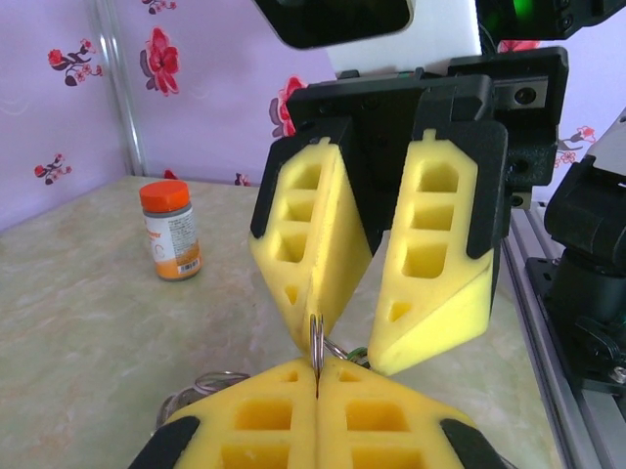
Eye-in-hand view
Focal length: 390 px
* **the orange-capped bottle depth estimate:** 422 mm
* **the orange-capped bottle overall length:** 116 mm
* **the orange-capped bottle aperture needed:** 52 mm
